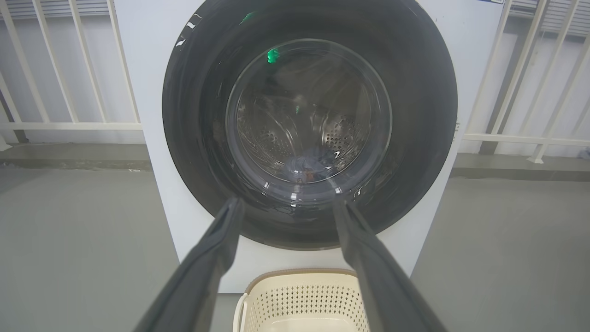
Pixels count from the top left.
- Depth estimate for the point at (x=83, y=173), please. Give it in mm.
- 1091mm.
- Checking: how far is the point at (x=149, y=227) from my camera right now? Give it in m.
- 0.776m.
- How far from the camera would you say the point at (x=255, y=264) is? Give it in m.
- 0.513m.
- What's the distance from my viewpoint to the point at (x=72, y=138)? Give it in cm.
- 114.7cm.
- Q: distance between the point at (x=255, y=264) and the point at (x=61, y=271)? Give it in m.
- 0.583m.
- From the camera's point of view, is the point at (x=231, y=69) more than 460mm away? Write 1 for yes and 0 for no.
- 0
